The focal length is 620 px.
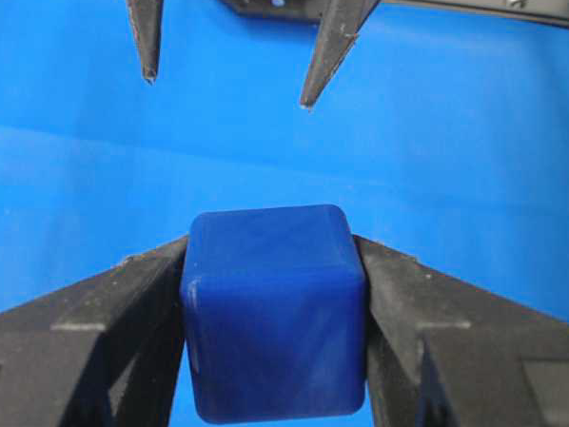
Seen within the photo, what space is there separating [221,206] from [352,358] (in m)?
0.37

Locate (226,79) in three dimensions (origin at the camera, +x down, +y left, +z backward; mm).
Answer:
(-121, 52, -558)

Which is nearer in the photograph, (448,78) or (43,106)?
(43,106)

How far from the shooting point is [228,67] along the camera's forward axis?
1.855 feet

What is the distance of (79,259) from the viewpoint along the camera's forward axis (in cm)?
43.9

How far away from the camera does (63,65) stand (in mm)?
537

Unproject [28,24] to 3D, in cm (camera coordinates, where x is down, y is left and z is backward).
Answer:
(-17.1, 23.1, -55.5)

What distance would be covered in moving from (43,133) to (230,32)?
203 millimetres

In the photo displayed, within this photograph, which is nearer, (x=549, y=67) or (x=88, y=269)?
(x=88, y=269)

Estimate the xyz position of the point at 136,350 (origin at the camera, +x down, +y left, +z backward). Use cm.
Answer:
(2.3, 2.4, -10.1)

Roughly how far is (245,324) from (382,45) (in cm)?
52.7

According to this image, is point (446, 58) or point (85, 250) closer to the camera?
point (85, 250)

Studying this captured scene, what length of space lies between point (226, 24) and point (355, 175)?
0.20 meters

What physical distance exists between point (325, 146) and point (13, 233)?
257 millimetres

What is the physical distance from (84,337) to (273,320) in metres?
0.04

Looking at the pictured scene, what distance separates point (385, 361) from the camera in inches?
4.79

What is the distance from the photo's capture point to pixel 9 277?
422 millimetres

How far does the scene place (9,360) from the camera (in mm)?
79

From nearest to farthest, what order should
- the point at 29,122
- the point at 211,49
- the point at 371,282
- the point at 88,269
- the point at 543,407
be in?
the point at 543,407 < the point at 371,282 < the point at 88,269 < the point at 29,122 < the point at 211,49

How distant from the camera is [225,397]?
0.417ft

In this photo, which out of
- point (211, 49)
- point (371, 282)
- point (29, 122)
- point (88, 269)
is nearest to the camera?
point (371, 282)

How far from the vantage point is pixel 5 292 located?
0.42 metres

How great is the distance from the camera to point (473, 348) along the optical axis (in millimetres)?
82
